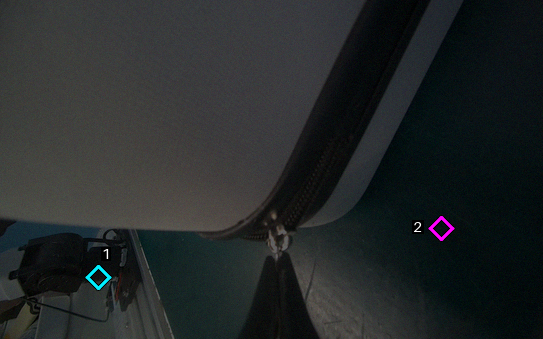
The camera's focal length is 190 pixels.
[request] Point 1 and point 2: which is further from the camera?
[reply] The farther one is point 1.
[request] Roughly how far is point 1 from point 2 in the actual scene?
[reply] Roughly 56.0 cm.
